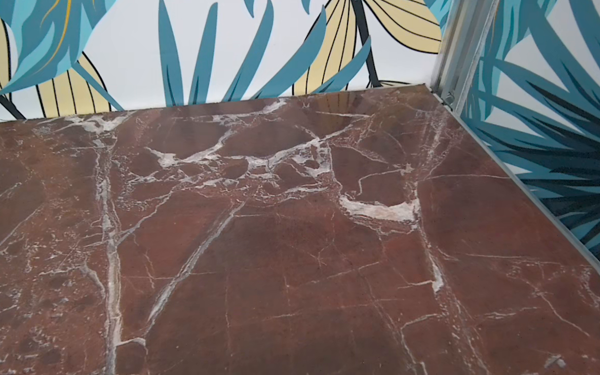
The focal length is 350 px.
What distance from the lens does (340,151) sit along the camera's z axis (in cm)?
34.3

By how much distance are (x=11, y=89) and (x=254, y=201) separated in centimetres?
32.3

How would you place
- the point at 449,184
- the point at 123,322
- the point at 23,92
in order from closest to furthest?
the point at 123,322
the point at 449,184
the point at 23,92

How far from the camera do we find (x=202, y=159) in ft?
1.080

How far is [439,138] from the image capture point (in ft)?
1.189

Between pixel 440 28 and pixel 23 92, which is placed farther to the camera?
pixel 440 28

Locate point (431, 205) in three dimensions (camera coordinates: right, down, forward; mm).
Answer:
(108, 15, 290)

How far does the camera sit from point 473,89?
0.463 meters

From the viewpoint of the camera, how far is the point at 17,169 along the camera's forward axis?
31.3cm

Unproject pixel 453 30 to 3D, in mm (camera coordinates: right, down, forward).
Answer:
(183, -172, 439)

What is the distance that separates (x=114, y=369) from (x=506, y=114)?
1.443ft

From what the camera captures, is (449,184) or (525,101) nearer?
(449,184)

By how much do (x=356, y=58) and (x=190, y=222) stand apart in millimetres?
299

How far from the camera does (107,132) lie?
0.361 metres

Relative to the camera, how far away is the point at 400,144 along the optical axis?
13.93 inches

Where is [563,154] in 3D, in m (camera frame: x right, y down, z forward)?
(0.248, -0.027, 0.339)

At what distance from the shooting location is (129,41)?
390mm

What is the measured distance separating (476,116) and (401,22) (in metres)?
0.146

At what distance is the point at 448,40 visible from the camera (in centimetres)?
44.8

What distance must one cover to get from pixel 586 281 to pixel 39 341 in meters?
0.354

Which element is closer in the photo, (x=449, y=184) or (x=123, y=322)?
(x=123, y=322)

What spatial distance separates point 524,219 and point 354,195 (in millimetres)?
134

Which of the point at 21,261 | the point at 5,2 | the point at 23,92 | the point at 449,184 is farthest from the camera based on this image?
the point at 23,92
